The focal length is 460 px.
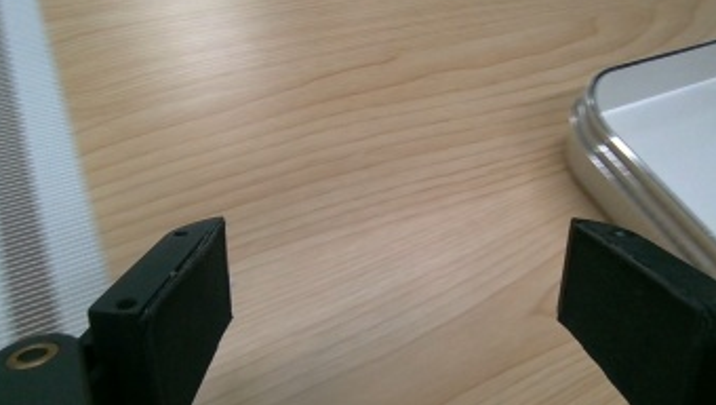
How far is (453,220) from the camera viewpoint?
167mm

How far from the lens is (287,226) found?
0.507ft

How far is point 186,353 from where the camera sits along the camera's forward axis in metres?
0.074

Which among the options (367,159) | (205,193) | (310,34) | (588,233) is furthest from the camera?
(310,34)

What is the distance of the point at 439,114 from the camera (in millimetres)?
199

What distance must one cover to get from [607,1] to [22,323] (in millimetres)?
331

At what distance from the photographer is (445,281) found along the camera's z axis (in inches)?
5.98

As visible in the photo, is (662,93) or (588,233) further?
(662,93)

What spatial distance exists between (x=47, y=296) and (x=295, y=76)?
12.4 cm

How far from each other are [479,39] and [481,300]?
14.7 centimetres

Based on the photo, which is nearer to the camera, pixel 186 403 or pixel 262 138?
pixel 186 403

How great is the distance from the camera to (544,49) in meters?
0.241

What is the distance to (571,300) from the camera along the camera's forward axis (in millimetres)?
92

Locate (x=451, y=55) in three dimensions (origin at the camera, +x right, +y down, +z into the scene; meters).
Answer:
(0.046, -0.071, 0.225)

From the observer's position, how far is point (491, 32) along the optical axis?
0.242 metres

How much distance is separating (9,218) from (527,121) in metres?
0.199

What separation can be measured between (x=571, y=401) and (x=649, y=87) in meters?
0.153

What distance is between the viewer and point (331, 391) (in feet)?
0.413

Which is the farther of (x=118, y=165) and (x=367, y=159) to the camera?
(x=367, y=159)

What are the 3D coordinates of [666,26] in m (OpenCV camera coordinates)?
(0.185, -0.105, 0.276)

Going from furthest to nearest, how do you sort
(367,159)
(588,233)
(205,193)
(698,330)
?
(367,159), (205,193), (588,233), (698,330)

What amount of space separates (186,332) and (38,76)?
15.4cm

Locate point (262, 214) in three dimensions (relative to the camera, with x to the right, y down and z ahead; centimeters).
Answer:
(-3.3, 0.4, 15.6)
